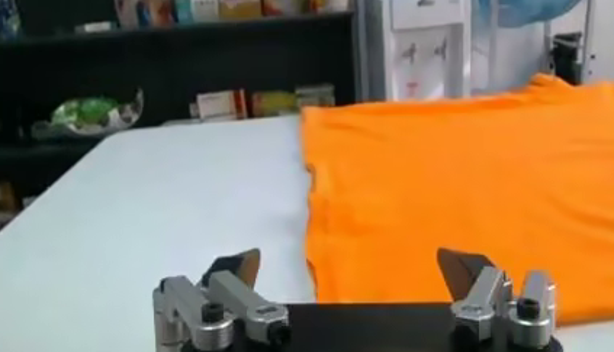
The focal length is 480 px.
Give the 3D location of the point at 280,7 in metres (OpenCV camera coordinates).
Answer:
(-0.094, -0.612, 1.704)

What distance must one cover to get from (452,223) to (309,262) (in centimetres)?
11.3

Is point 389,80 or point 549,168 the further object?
point 389,80

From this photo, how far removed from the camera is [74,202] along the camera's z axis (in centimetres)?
46.0

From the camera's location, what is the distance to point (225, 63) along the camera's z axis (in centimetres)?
185.7

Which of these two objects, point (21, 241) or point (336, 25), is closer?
point (21, 241)

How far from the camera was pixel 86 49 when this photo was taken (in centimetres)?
182.8

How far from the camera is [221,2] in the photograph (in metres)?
1.688

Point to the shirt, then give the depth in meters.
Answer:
[546, 189], 0.380 meters

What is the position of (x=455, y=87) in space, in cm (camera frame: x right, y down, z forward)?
(50.8, -30.4, 159.3)

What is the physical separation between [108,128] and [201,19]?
505mm

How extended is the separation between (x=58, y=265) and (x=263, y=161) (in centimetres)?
21.6

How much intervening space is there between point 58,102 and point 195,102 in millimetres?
555

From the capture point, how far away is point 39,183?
205.7 centimetres

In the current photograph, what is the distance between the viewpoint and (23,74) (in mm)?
1862

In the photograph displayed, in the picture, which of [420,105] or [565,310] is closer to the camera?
[565,310]

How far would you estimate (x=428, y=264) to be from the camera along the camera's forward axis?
0.308 meters

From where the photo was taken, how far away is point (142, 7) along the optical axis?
1722mm
